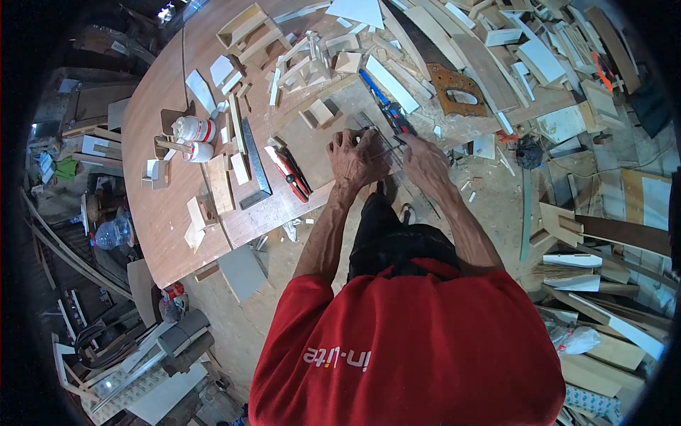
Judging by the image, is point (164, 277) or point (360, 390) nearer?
point (360, 390)

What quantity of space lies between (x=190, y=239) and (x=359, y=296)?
0.722 metres

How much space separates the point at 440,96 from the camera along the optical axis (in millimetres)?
399

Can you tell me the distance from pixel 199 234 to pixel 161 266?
0.446 m

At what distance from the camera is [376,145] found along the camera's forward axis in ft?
1.514

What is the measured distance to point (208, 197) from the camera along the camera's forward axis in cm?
60.5

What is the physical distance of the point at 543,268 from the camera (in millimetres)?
1148

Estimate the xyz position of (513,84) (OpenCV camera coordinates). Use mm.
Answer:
(427, -361, 371)

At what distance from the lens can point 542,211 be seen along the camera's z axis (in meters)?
1.058

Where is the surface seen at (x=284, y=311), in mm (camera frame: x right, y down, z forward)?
(-106, 143, 311)

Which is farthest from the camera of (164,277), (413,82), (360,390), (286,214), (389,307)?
(164,277)

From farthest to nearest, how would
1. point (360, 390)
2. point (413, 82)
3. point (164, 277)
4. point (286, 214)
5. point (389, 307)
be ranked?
point (164, 277)
point (286, 214)
point (413, 82)
point (389, 307)
point (360, 390)

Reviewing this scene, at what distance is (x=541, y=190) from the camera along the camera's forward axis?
106.3cm

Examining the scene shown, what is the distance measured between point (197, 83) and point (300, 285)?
0.808 meters

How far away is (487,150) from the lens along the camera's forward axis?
1033 mm

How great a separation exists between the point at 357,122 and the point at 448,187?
257 mm

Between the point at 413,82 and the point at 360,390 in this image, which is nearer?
the point at 360,390

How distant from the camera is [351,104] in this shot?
462 mm

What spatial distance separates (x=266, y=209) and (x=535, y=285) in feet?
6.029

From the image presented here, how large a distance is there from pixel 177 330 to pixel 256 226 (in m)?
2.088

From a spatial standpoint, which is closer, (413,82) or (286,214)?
(413,82)

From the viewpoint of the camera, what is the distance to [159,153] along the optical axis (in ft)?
1.890

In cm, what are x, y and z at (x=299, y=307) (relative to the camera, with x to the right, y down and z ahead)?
(-8.2, 13.4, 31.3)
